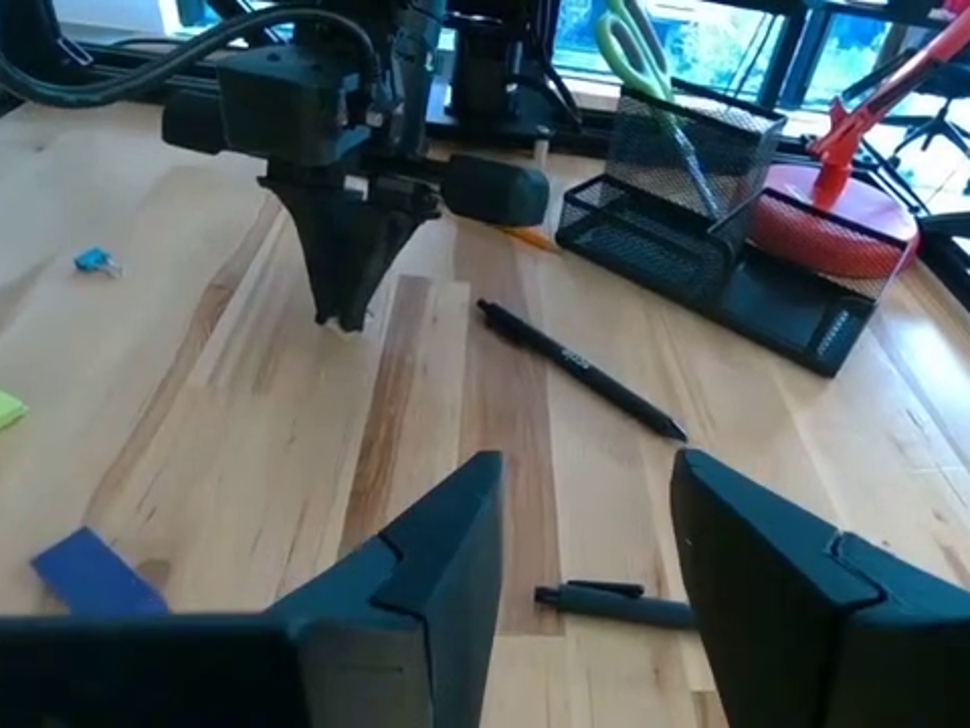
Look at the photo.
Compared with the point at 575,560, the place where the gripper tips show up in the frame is higher.
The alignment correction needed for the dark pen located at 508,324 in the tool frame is 2.8 centimeters left and 5.4 centimeters down.
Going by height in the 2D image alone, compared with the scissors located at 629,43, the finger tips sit lower.
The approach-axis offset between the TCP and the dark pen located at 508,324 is 26.1 centimeters.
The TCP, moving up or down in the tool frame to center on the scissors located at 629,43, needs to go 10.2 centimeters up.
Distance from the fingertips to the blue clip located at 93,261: 37.1 centimeters.
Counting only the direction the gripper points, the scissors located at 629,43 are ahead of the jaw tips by 37.9 centimeters.
